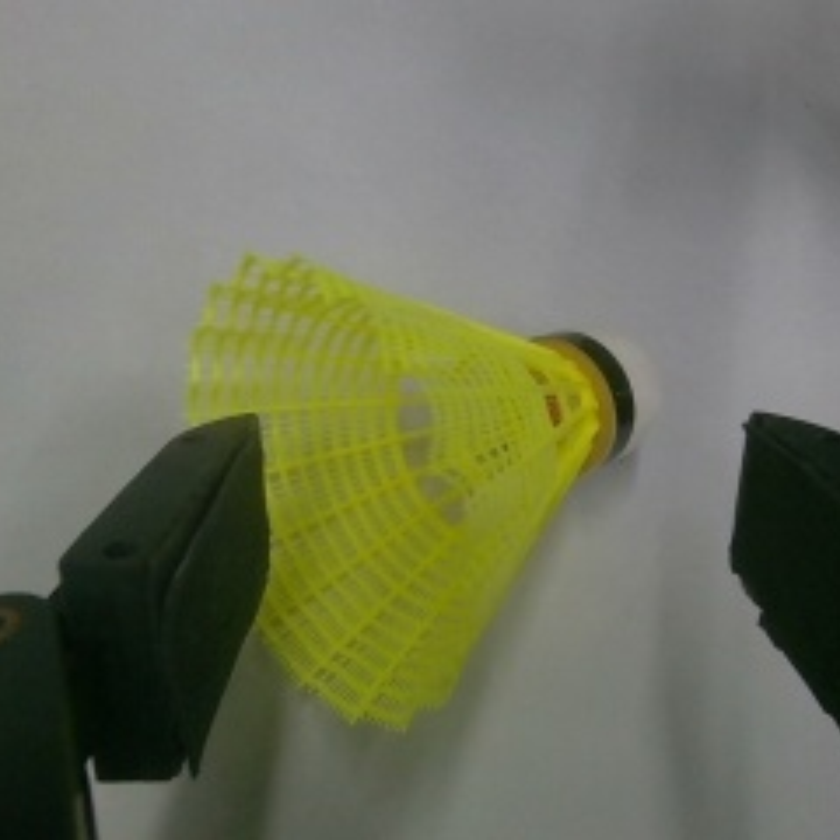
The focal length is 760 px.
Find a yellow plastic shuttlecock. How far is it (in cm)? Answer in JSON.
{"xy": [337, 372], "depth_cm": 12.7}
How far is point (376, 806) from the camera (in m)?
0.115
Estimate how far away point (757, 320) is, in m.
0.185
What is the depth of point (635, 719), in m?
0.131
